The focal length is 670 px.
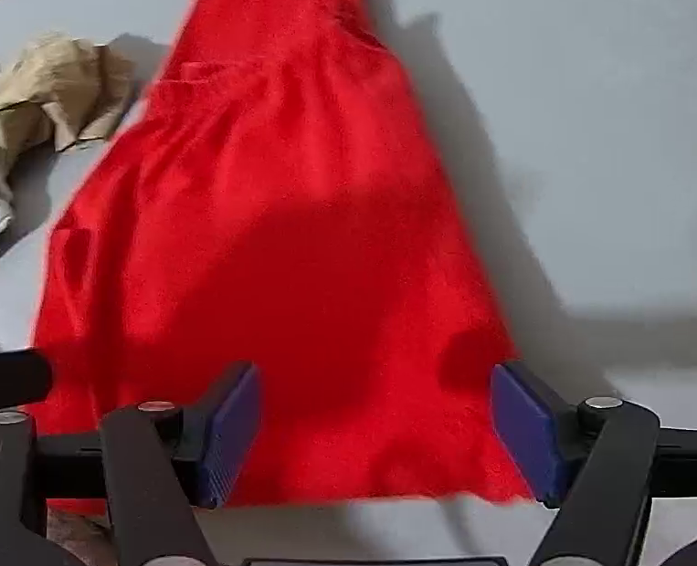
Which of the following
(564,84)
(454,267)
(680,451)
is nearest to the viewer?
(680,451)

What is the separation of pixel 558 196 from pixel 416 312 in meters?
0.088

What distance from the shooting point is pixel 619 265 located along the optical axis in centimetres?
25.7

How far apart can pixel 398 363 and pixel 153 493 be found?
17.3 centimetres

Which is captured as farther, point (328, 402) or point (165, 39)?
point (165, 39)

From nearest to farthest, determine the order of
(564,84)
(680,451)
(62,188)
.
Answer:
(680,451) → (564,84) → (62,188)

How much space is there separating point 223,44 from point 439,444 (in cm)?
31.3

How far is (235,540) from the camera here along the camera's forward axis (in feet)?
0.800

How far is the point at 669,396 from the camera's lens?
22.4 cm

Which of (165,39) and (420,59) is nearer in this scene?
(420,59)

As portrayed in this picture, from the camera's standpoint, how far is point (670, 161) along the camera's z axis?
0.897 ft

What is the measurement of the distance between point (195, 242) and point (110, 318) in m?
0.052

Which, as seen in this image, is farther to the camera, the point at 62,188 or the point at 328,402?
the point at 62,188

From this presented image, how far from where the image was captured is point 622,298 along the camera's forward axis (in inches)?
9.83

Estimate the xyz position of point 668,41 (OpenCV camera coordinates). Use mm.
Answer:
(164, -121, 309)

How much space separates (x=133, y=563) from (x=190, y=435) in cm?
3.6

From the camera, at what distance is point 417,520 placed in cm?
23.0

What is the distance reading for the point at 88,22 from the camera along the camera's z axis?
0.557m

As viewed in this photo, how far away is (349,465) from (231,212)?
12.8cm

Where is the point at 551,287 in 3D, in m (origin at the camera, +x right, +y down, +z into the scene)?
(0.079, 0.002, 0.262)

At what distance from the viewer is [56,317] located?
31.0 centimetres

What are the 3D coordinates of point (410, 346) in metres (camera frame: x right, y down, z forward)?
(0.022, 0.023, 0.243)

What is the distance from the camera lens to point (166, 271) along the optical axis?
299mm
